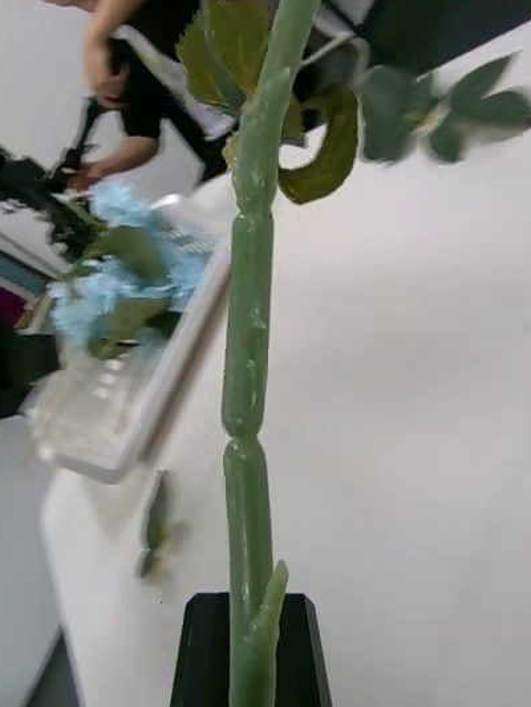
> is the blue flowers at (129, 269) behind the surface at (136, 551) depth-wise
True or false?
True
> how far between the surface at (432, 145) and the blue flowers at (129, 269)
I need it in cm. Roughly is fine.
46
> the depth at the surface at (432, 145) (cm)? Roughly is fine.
45
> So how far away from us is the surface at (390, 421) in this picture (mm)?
354
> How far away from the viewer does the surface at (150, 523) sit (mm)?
572
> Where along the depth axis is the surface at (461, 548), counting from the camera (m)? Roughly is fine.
0.27
